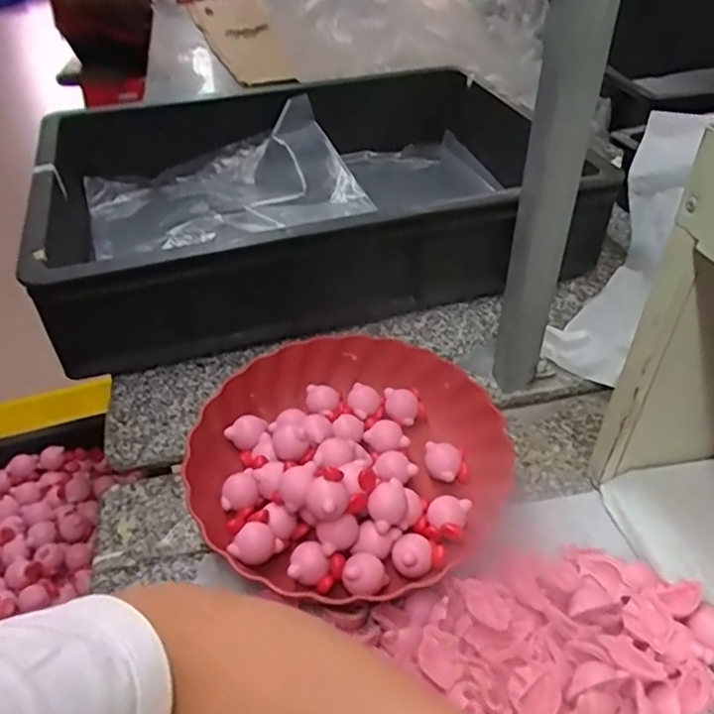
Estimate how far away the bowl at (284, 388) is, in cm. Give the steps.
Edges: (183, 468), (514, 468)
True span: about 26.3 cm
Span in the image = 514 - 183 = 331 px
Focal length: about 620 px
Depth = focal length * true span / span in the image = 620 * 26.3 / 331 = 49.3 cm
